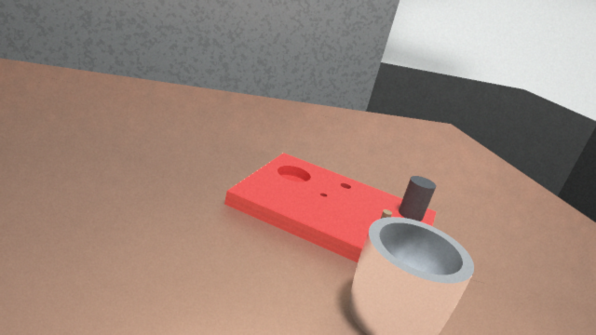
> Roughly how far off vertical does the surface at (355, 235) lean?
90 deg.
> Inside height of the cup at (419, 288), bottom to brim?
4 cm.
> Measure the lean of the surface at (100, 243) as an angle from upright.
90 deg.
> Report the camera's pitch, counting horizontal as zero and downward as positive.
24 deg.
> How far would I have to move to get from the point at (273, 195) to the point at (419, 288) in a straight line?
12 cm.
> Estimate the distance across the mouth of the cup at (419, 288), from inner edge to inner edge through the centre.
4 cm.
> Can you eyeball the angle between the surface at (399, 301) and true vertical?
2 deg.
